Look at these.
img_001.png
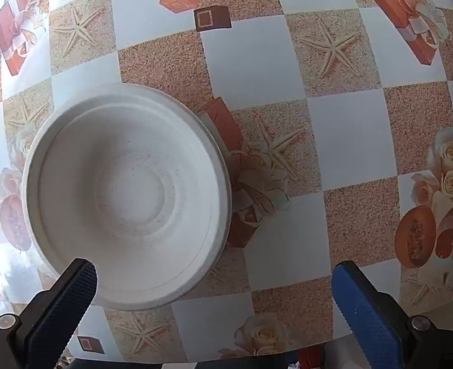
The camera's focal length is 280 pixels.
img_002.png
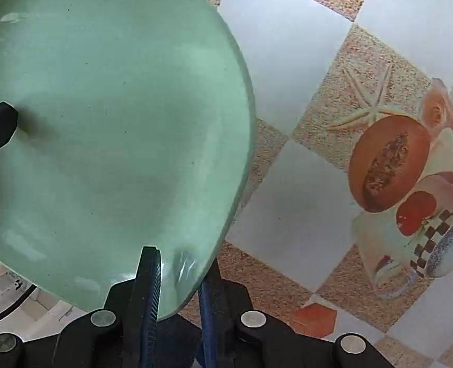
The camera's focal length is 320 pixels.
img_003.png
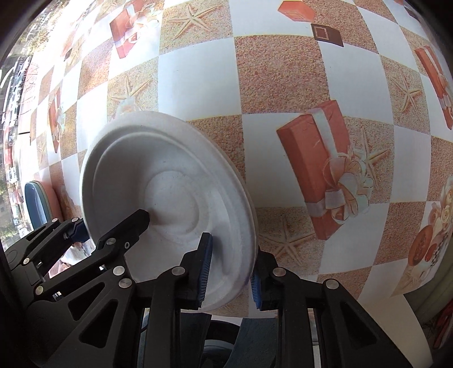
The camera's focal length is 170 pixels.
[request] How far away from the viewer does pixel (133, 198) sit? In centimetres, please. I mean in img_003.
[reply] Estimated at 14.4 cm.
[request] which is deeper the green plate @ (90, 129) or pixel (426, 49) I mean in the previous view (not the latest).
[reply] It's pixel (426, 49).
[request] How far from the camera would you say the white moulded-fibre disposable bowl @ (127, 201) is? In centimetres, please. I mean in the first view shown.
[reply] Its depth is about 18.4 cm.
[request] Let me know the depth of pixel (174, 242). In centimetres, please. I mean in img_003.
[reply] It's 15.2 cm away.
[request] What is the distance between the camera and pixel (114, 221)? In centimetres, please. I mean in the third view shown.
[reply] Roughly 14.3 cm.
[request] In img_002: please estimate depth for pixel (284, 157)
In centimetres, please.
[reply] About 26.4 cm.
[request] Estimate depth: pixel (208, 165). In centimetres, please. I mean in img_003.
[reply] 8.3 cm or so.
